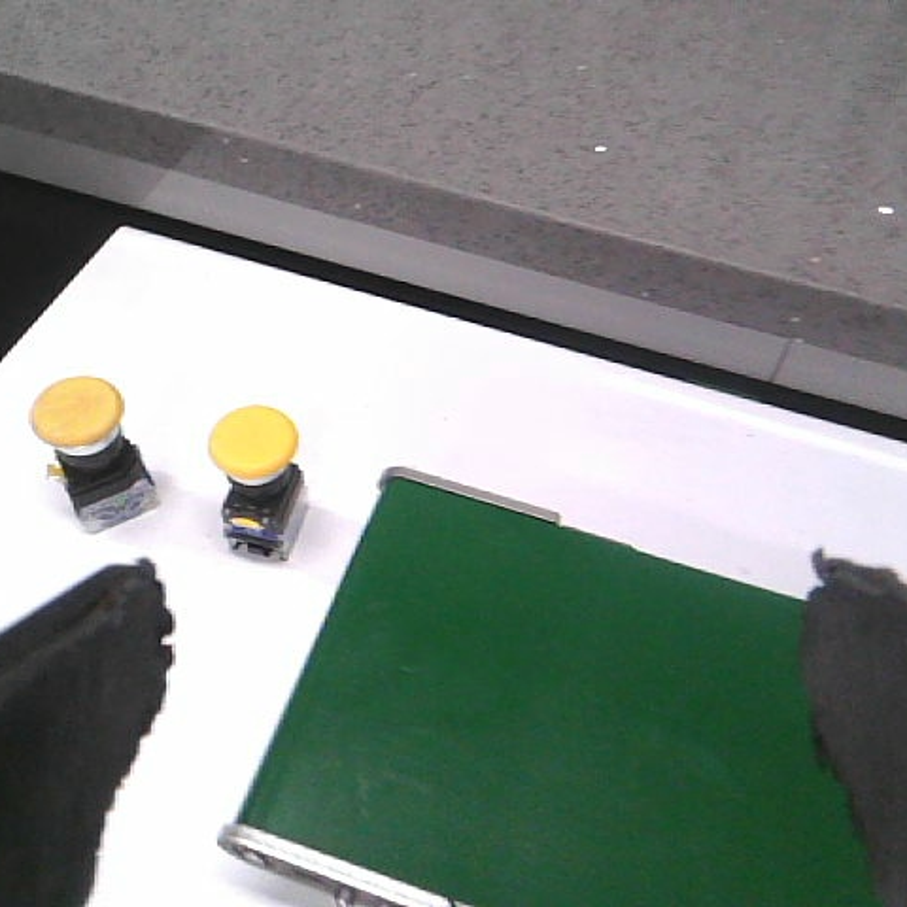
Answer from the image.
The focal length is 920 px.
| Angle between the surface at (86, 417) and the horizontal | 2° |
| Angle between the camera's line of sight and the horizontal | 53° |
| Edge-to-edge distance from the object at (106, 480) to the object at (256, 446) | 4 cm |
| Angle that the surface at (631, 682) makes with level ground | 1° |
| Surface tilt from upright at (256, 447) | 87° |
